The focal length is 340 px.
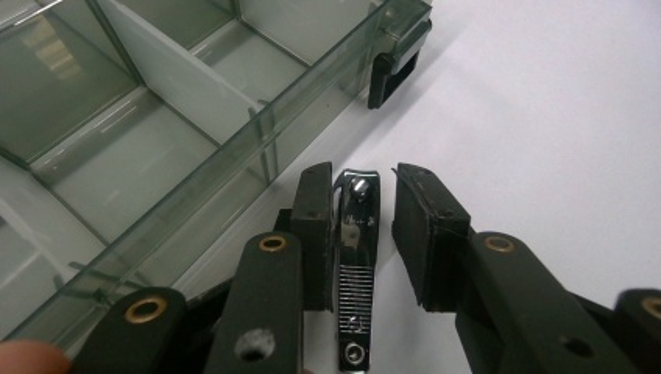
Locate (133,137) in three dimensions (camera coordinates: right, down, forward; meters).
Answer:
(-0.069, -0.017, 0.118)

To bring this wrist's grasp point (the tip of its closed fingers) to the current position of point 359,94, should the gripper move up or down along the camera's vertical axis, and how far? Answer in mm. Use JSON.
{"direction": "up", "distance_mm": 39}

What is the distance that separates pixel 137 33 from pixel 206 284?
0.073 m

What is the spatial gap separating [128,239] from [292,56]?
99 mm

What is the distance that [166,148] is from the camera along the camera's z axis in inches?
4.61

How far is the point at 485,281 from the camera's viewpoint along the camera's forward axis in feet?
0.199

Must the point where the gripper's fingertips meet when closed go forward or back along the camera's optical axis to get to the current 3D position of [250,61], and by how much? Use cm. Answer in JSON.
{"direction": "forward", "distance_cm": 2.4}

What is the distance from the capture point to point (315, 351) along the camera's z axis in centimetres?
9.1

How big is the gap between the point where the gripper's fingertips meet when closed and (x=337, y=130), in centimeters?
2.9

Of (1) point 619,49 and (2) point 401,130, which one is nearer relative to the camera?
(2) point 401,130

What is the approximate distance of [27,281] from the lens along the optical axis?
97mm

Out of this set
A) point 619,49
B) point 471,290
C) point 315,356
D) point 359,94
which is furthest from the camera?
point 619,49

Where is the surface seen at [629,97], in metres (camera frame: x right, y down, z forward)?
(0.129, -0.039, 0.146)

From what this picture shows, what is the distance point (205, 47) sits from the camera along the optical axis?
5.33 inches

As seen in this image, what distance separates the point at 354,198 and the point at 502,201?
2.48 inches

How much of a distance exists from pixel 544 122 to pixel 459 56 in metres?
0.045

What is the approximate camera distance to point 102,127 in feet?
0.386

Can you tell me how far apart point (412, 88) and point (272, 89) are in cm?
5.7

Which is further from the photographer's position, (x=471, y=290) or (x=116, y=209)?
(x=116, y=209)

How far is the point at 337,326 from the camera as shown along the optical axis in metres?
0.086

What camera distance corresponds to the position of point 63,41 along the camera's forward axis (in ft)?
0.305

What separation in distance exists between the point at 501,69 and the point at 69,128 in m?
0.168

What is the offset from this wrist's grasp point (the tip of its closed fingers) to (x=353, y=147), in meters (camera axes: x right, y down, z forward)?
(-0.002, -0.017, 0.014)

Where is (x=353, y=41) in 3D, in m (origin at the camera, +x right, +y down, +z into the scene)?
(0.006, -0.040, 0.093)

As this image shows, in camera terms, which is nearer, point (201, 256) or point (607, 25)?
point (201, 256)

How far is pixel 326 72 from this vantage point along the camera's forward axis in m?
0.092

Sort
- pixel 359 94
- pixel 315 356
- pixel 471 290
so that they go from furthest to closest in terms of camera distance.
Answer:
pixel 359 94 > pixel 315 356 > pixel 471 290
